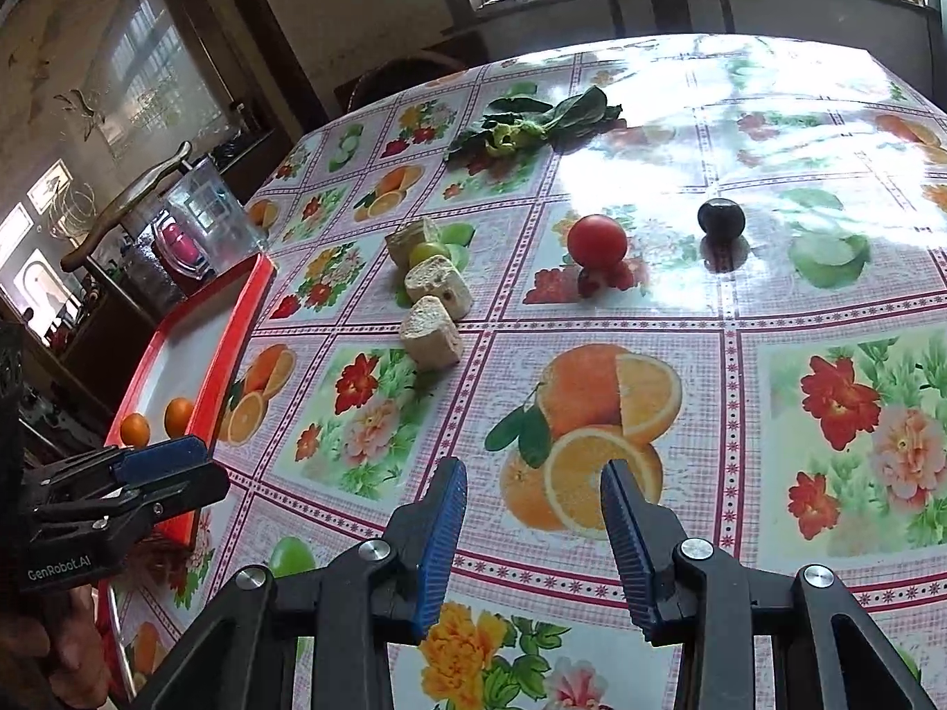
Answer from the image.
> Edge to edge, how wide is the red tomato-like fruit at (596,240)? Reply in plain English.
Measured across, the red tomato-like fruit at (596,240) comes to 33 mm.
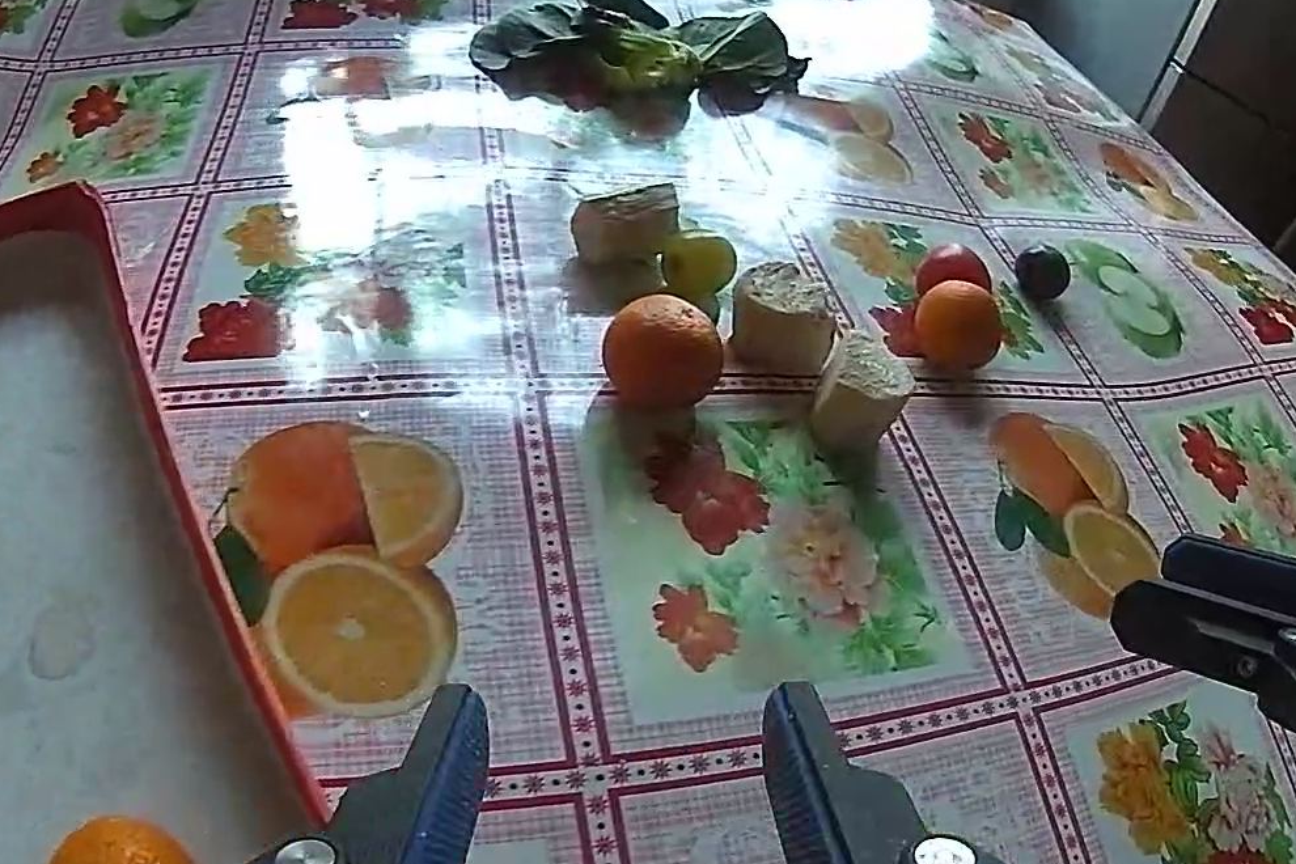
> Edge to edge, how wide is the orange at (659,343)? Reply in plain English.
Measured across, the orange at (659,343) comes to 35 mm.
